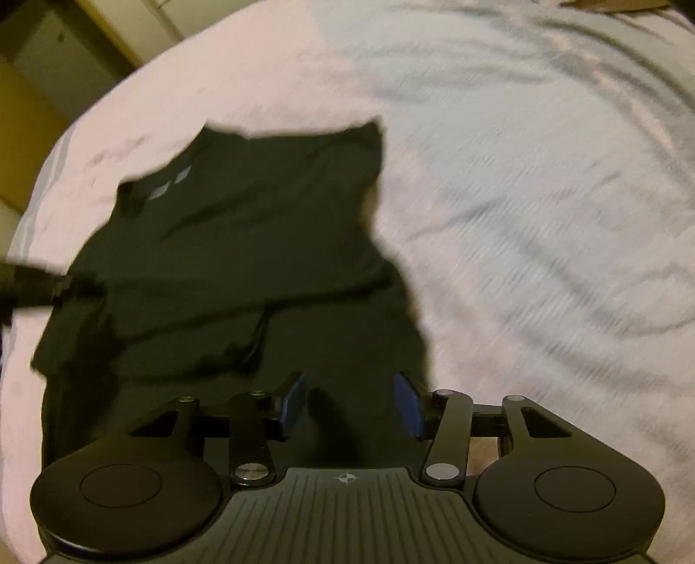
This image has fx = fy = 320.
| the surface at (427, 297)–the surface at (147, 155) distance | 40.1 centimetres. |
| the surface at (162, 113)–the surface at (564, 357) distance | 57.5 centimetres. |
| the surface at (272, 373)–the surface at (257, 304) distance | 4.6 centimetres. |
| the surface at (147, 155) vs the surface at (521, 175) closest | The surface at (521, 175). |
| the surface at (564, 357) depth | 13.5 centimetres. |
| the surface at (162, 113) distance from lens | 39.0 centimetres. |
